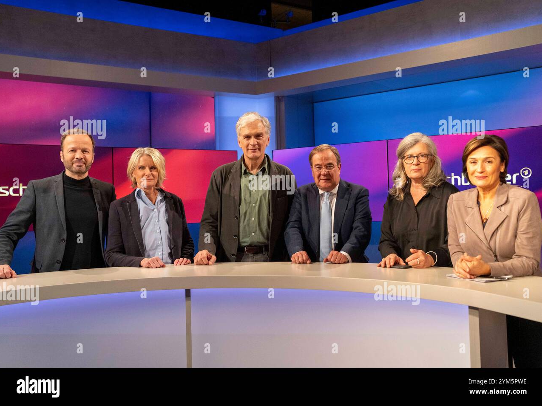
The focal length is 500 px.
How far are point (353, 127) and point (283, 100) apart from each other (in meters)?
1.09

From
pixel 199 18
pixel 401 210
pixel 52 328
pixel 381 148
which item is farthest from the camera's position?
pixel 199 18

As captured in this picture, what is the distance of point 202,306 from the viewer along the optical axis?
2.28 metres

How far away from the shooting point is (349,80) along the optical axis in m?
5.61

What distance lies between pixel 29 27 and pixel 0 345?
165 inches

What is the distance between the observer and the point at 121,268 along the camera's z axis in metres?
2.61

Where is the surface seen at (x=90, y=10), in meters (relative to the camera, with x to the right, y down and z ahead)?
(-1.97, -2.10, 5.51)

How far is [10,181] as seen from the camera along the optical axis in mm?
4616

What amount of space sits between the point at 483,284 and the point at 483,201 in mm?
524

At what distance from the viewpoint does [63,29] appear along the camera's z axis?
533cm

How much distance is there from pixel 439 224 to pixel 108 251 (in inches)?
70.2

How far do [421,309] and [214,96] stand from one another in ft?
16.4

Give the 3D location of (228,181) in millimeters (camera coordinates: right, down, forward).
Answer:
(-252, -130, 2989)

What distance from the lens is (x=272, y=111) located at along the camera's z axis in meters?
6.50

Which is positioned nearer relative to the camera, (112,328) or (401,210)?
(112,328)

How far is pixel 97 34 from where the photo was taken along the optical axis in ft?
18.1

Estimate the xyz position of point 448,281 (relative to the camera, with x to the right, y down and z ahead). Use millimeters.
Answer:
(681, 301, 1934)

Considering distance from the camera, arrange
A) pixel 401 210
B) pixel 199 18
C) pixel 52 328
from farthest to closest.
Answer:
pixel 199 18
pixel 401 210
pixel 52 328

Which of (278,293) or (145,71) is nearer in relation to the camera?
(278,293)

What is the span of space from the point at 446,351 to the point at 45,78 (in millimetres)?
4714

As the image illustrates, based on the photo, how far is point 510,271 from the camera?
197 cm

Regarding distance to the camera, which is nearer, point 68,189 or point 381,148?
point 68,189
